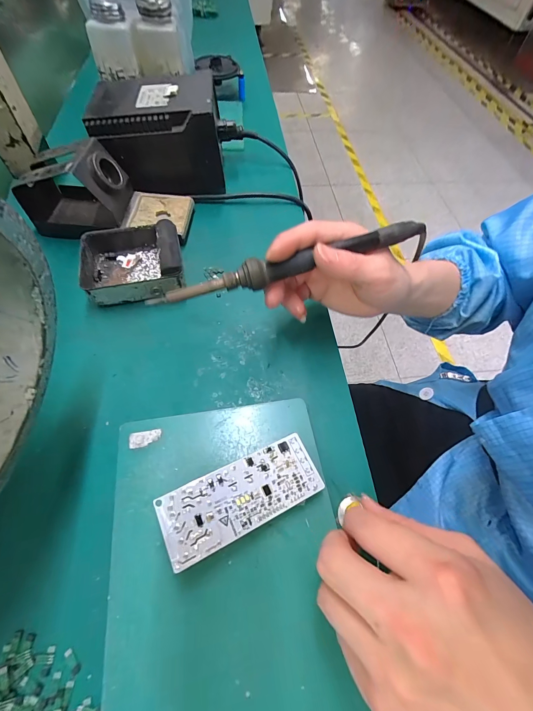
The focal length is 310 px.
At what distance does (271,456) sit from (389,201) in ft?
5.674

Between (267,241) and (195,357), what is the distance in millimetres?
235

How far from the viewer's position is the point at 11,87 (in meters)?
0.306

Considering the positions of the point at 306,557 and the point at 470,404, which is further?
the point at 470,404

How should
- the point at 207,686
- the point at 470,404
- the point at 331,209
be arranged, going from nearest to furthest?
the point at 207,686, the point at 470,404, the point at 331,209

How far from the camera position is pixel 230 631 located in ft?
0.578

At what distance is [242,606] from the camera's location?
183 millimetres

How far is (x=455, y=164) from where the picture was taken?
68.12 inches

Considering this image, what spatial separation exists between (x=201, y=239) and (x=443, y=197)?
1.675 meters

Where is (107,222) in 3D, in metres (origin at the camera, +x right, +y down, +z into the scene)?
(-0.190, -0.159, 0.365)

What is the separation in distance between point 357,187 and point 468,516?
168.2 cm

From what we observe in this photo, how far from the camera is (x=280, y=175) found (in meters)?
0.431

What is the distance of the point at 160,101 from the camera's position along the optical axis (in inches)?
12.96

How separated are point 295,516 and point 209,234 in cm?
34.3

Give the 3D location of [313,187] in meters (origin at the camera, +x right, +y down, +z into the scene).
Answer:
(0.252, -0.910, 1.652)

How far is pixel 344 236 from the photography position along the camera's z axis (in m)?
0.223

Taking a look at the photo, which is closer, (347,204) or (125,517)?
(125,517)

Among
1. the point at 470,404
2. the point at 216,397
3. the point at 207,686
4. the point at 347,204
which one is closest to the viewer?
the point at 207,686

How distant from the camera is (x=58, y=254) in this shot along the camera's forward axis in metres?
0.333

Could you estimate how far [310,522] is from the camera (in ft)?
0.683

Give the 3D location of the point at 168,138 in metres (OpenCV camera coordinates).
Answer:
(-0.108, -0.238, 0.335)

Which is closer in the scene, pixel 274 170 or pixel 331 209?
pixel 274 170

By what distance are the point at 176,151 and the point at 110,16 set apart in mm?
197
